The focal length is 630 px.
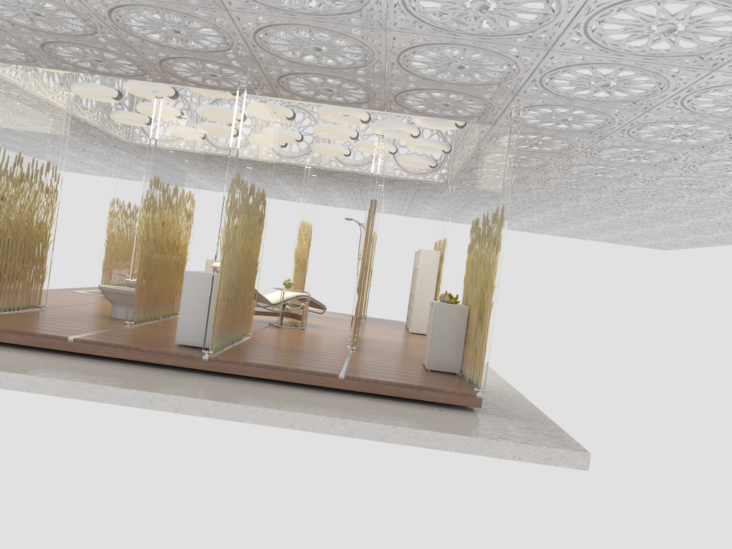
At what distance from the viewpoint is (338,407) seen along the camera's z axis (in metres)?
5.11

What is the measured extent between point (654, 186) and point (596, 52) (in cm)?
545

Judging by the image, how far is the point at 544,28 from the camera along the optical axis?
440 centimetres

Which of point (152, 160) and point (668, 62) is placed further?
point (152, 160)

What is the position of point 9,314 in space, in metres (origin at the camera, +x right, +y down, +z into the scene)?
(-3.81, 0.42, 6.77)

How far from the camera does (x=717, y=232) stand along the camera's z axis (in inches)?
538

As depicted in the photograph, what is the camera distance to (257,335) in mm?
7782

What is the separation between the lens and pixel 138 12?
5.14m

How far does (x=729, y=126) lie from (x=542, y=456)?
376cm

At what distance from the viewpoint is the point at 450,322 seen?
669 cm

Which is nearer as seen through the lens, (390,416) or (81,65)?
(390,416)

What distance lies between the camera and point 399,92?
21.0 feet

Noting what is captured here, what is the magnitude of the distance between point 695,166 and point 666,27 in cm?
433

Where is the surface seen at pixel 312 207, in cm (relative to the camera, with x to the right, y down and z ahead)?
(-100, -125, 1188)

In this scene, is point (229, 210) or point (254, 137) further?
point (254, 137)

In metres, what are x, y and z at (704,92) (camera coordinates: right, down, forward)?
(2.81, -1.51, 5.26)

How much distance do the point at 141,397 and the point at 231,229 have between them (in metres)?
1.82

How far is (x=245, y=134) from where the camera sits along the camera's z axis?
596 centimetres

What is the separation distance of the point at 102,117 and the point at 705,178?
955cm

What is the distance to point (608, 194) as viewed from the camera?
1075cm

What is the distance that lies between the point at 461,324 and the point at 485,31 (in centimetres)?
311

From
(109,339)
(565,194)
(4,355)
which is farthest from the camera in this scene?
(565,194)

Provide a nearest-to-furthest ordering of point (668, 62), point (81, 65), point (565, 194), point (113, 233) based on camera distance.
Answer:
point (668, 62)
point (81, 65)
point (565, 194)
point (113, 233)
